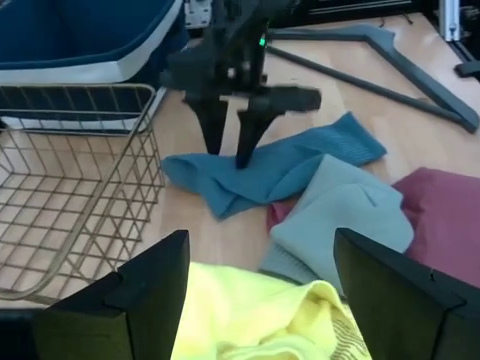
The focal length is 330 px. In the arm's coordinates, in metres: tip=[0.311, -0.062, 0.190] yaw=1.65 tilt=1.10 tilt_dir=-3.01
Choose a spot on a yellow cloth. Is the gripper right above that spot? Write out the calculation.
Yellow cloth: pixel (256, 320)
Going straight down, the gripper lands at: (266, 344)
Error right in the image ≈ -0.005 m
Error up in the image ≈ 0.018 m
Image right, in the arm's axes = (cos(yaw), sin(yaw)) = (cos(1.65), sin(1.65)) = (-0.079, 0.997)
Image up, in the arm's axes = (-sin(yaw), cos(yaw)) = (-0.997, -0.079)
Move = error right * image right + error up * image up = -0.005 * (-0.079, 0.997) + 0.018 * (-0.997, -0.079) = (-0.018, -0.006) m
Target = tip + move = (0.311, -0.062) + (-0.018, -0.006) = (0.293, -0.068) m
Length of the move = sqrt((-0.018)^2 + (-0.006)^2) = 0.019 m
Lined up (within 0.02 m)? 0.019 < 0.02, so yes
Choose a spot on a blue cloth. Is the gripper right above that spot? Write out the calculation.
Blue cloth: pixel (277, 171)
Going straight down, the gripper lands at: (266, 344)
Error right in the image ≈ 0.025 m
Error up in the image ≈ 0.188 m
Image right, in the arm's axes = (cos(yaw), sin(yaw)) = (cos(1.65), sin(1.65)) = (-0.079, 0.997)
Image up, in the arm's axes = (-sin(yaw), cos(yaw)) = (-0.997, -0.079)
Move = error right * image right + error up * image up = 0.025 * (-0.079, 0.997) + 0.188 * (-0.997, -0.079) = (-0.189, 0.010) m
Target = tip + move = (0.311, -0.062) + (-0.189, 0.010) = (0.122, -0.052) m
Length of the move = sqrt((-0.189)^2 + 0.010^2) = 0.189 m
Lined up (within 0.02 m)? 0.189 >= 0.02, so no
